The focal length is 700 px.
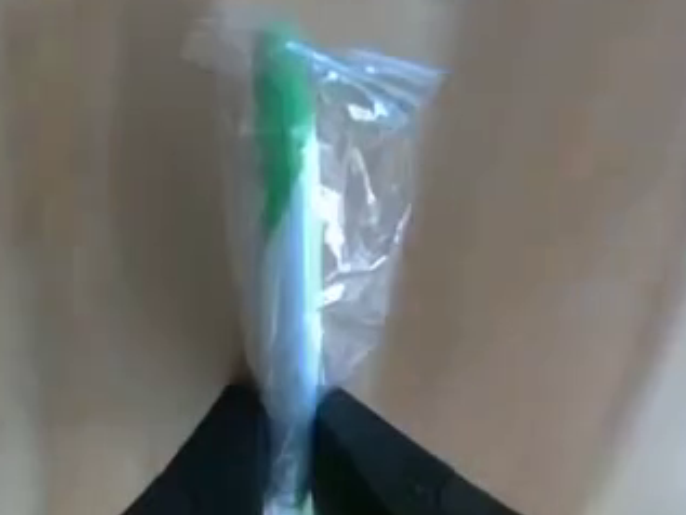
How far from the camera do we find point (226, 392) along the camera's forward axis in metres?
0.10

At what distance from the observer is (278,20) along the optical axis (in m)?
0.08

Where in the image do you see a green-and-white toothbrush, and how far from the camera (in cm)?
(293, 182), 8.2 cm

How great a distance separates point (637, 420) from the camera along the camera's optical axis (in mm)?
103

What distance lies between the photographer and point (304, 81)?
3.13 inches

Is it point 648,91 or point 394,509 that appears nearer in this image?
point 394,509

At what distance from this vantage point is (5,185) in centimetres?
7.7

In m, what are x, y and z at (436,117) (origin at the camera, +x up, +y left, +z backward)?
(0.016, -0.010, -0.085)

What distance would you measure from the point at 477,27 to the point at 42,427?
74mm

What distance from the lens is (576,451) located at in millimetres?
104

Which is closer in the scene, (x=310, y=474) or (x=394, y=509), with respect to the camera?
(x=394, y=509)

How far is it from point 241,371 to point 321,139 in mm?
31

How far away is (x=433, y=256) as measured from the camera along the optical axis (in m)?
0.09

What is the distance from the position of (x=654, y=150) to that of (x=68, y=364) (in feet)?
0.25

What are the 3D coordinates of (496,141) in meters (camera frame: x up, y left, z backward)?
(0.013, -0.017, -0.086)

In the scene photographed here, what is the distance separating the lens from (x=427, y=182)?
0.09 m

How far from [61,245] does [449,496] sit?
0.171 feet
